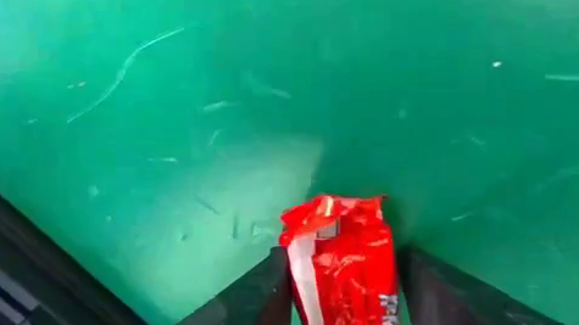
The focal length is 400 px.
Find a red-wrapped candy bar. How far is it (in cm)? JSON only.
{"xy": [337, 237], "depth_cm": 9.6}
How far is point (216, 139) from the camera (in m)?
0.108
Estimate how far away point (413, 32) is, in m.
0.085
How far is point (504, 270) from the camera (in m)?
0.107
